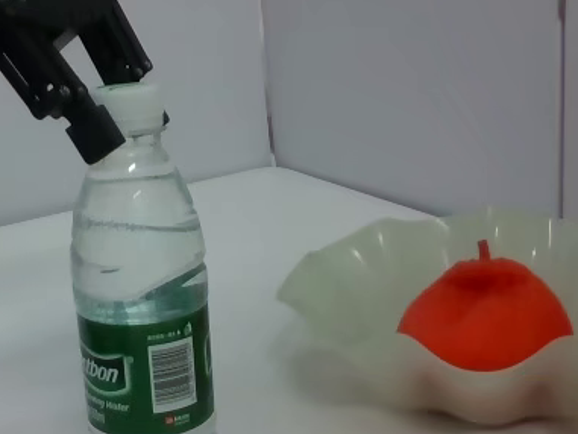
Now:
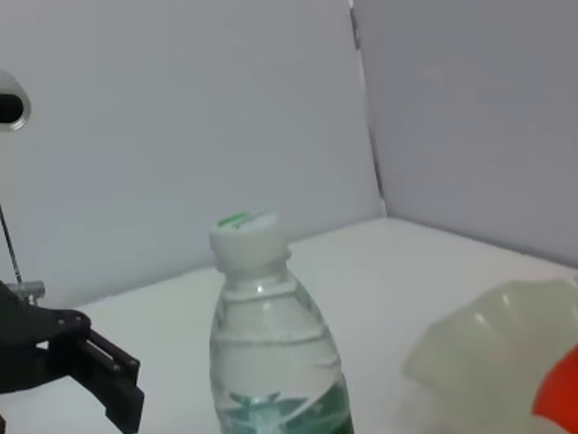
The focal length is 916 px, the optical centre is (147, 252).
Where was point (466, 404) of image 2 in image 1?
[335, 330]
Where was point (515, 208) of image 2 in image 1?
[395, 159]
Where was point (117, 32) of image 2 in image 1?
out of view
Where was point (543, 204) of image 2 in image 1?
[422, 155]
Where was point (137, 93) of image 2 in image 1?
hidden
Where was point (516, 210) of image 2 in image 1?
[396, 161]
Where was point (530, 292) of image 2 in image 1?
[402, 228]
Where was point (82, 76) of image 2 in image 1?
out of view
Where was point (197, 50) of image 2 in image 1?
out of view
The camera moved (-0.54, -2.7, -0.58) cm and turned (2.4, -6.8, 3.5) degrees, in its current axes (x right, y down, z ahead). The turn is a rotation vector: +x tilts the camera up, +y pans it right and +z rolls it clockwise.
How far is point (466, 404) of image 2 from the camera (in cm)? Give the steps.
In image 1: (335, 330)
Lens distortion: small
Corrected for the turn = (335, 330) rotated by (-2.4, 6.8, -3.5) degrees = (459, 357)
Shift in y = 357 - 404 = -47 px
Pixels from centre = 357 - 252 = 105 px
Depth = (focal length × move down - pixels from centre × move ahead) / shift = (916 × (-2.7) - 105 × (-0.58)) / (-47) = (-2473.2 - (-60.9)) / (-47) = -2412.3 / (-47) = 51.3 cm
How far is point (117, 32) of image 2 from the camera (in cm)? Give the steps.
In image 1: out of view, so can't triangulate
Depth ≈ 89.9 cm
